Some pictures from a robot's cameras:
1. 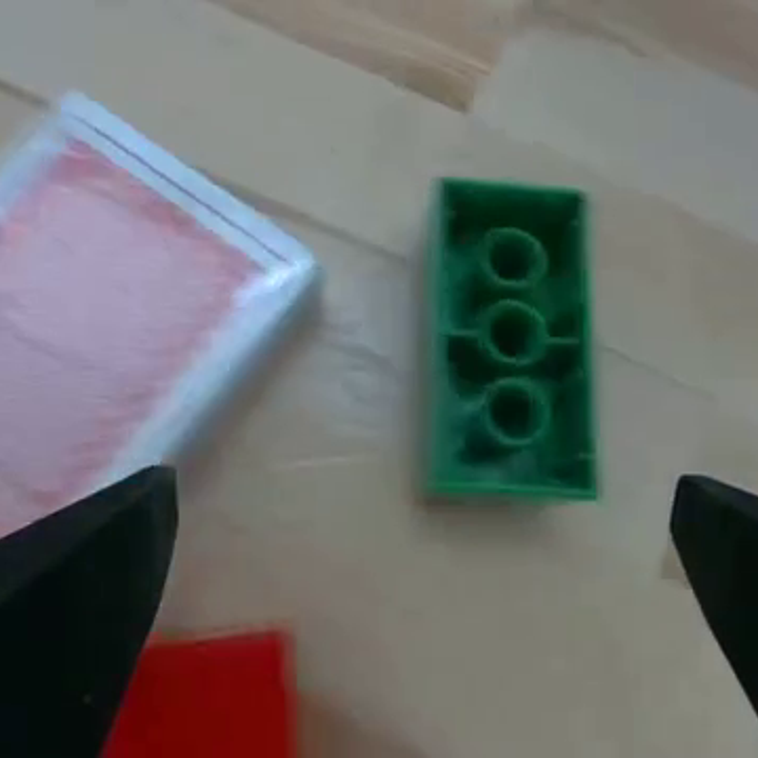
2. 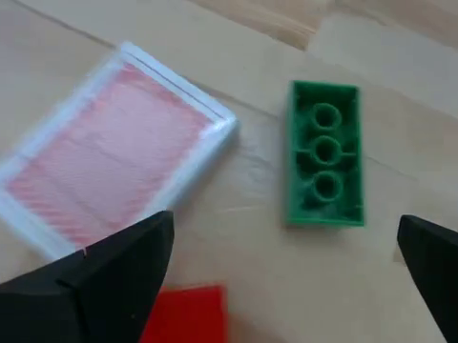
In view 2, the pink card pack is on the left.
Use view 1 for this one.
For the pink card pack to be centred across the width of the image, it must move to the right.
